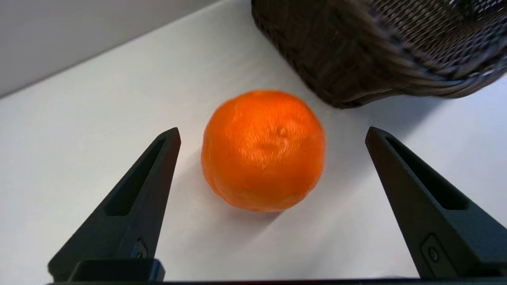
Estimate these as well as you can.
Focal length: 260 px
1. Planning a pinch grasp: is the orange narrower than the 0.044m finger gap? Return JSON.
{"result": false}
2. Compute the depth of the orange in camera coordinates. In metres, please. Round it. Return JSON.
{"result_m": 0.13}
